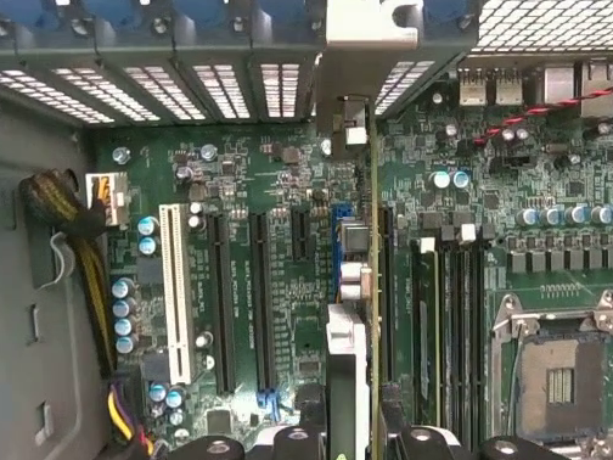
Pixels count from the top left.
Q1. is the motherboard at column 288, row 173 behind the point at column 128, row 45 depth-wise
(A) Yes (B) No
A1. A

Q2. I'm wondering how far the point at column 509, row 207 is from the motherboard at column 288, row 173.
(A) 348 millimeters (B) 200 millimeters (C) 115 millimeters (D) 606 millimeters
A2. C

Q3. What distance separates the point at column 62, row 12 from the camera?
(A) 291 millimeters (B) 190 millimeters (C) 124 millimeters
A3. C

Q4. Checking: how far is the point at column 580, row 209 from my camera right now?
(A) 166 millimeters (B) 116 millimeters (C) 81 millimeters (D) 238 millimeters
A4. D

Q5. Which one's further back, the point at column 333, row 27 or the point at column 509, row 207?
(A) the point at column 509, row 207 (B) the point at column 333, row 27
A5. A

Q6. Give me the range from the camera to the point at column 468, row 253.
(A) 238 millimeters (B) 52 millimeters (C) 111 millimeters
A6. A

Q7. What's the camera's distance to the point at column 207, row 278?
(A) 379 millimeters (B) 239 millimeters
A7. B

